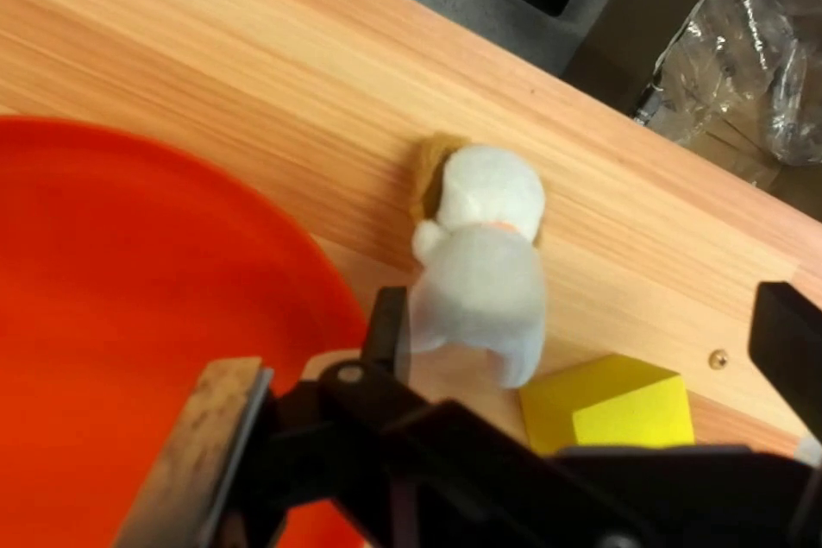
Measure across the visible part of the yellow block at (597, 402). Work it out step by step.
Real size: about 5.6 cm
Edges: (520, 408), (688, 396)
Size in pixels = sqrt((688 - 520)^2 + (408 - 396)^2) = 168 px
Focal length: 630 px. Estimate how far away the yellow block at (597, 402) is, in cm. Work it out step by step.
Depth = focal length * real size / size in pixels = 630 * 5.6 / 168 = 21.0 cm
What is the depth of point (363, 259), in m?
0.200
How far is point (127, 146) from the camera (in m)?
0.169
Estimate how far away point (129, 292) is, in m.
0.184
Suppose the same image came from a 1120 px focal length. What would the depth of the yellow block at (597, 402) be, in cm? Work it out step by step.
Depth = focal length * real size / size in pixels = 1120 * 5.6 / 168 = 37.3 cm
